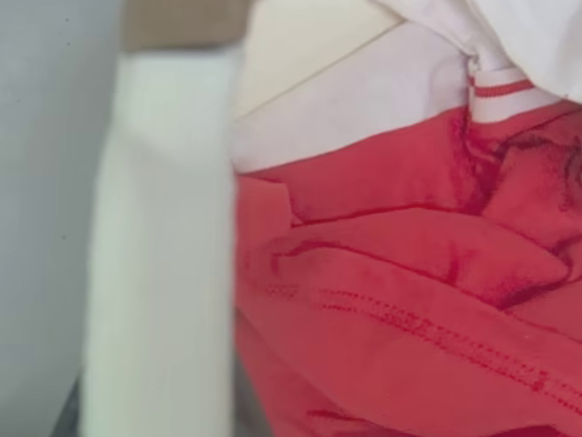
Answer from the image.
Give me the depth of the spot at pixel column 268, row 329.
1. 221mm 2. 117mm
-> 1.
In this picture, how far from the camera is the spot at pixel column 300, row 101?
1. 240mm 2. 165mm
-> 1.
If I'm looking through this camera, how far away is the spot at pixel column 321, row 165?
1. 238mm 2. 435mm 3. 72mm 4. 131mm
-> 1.
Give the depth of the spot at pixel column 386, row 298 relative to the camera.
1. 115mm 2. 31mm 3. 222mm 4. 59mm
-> 3.
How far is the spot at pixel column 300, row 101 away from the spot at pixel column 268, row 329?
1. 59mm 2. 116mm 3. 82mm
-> 3.
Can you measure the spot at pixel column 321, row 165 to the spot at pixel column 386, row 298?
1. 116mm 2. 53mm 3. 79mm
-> 2.
